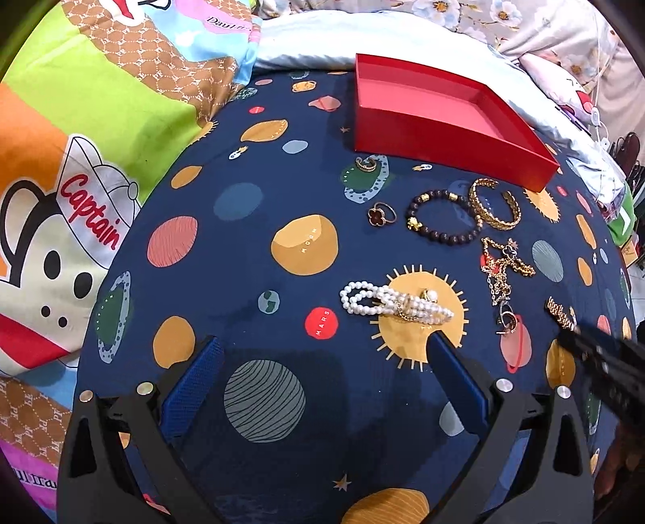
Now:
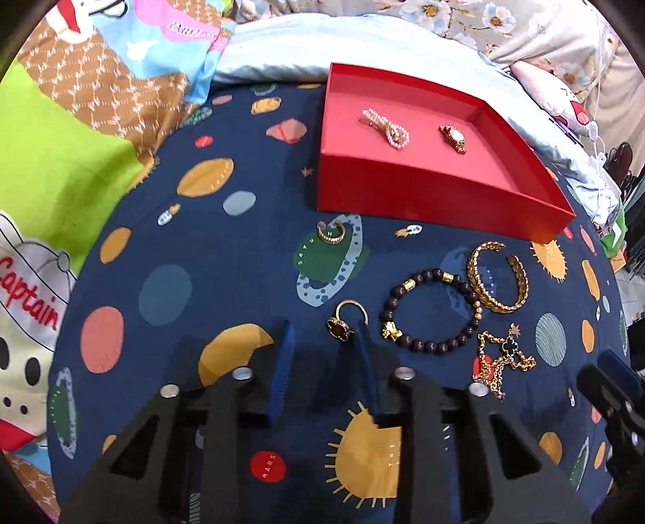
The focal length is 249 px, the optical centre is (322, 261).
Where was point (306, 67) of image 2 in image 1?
[335, 57]
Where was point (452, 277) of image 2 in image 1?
[456, 196]
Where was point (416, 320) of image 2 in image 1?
[431, 221]
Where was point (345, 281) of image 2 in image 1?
[378, 190]
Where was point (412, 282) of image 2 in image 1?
[427, 196]
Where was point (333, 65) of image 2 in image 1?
[358, 55]
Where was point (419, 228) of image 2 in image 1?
[430, 166]
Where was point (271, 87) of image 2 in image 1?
[305, 73]
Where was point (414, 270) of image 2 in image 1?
[428, 189]
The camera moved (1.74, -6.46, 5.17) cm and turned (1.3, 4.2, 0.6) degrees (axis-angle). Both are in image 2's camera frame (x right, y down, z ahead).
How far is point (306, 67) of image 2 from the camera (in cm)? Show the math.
In image 1: (335, 57)
Lens distortion: too large to triangulate
Depth ≈ 27.7 cm
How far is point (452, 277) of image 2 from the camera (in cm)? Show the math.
In image 1: (456, 196)
Lens distortion: too large to triangulate
Depth ≈ 14.9 cm
